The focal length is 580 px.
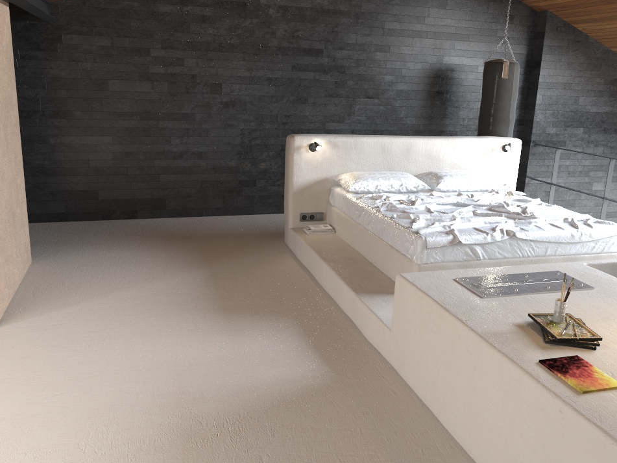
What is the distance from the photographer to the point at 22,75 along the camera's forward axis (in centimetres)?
597

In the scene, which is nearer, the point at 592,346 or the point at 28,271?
the point at 592,346

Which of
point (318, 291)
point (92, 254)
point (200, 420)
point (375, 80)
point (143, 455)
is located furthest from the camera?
point (375, 80)

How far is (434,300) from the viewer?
9.66 ft

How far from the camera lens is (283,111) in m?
6.90

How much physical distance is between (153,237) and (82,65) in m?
1.99

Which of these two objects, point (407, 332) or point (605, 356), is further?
point (407, 332)

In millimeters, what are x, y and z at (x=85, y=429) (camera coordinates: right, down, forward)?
(-1058, 941, 2755)

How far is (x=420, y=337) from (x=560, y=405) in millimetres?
1090

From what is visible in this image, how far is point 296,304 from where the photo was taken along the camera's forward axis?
434 centimetres

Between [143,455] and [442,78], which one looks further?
[442,78]

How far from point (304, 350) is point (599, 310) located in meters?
1.70

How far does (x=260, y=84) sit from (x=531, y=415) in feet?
17.5

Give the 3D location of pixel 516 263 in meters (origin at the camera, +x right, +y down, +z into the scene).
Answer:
(1.52, 0.23, 4.20)

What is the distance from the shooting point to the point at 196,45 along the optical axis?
21.0 feet

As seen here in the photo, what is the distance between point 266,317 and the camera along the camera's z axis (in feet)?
13.5

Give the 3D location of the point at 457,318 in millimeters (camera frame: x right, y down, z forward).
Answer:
(708, 414, 2732)

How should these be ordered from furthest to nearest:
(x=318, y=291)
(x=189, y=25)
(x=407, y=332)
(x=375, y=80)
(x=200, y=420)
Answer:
(x=375, y=80) > (x=189, y=25) > (x=318, y=291) > (x=407, y=332) > (x=200, y=420)

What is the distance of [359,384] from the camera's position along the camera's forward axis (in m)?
3.24

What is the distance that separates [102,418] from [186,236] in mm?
3358

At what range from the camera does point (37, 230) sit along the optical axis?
20.0 ft

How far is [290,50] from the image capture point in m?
6.74

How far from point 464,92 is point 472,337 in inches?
222
